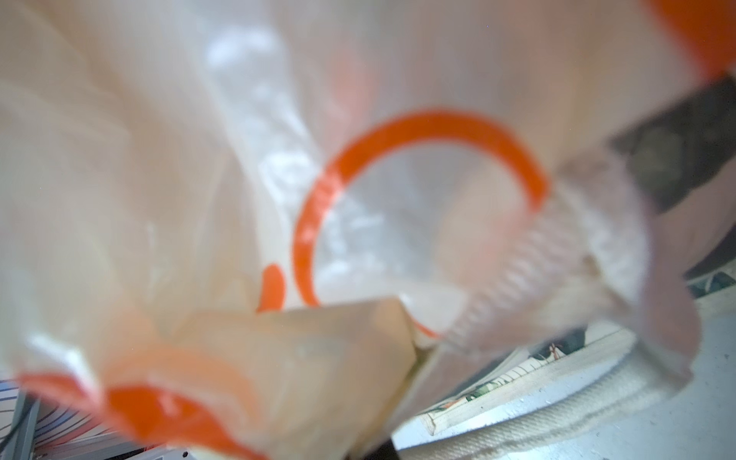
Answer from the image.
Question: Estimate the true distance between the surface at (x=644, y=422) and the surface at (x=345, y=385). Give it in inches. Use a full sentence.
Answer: The real-world distance between the surface at (x=644, y=422) and the surface at (x=345, y=385) is approximately 10 inches.

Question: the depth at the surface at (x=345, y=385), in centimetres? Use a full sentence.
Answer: The surface at (x=345, y=385) has a depth from the camera of 8 centimetres.

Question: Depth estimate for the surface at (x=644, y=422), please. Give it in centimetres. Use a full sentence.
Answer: Measured from the camera, the surface at (x=644, y=422) is 19 centimetres away.

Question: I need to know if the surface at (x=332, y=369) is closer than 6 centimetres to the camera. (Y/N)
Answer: N.

